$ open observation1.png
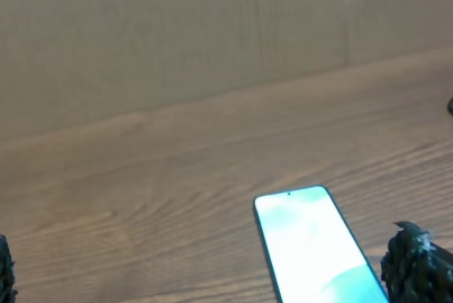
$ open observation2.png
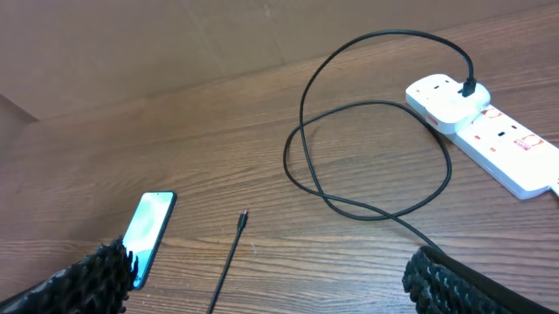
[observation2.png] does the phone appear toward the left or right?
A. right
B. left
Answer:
B
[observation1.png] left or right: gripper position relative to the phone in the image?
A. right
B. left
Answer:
B
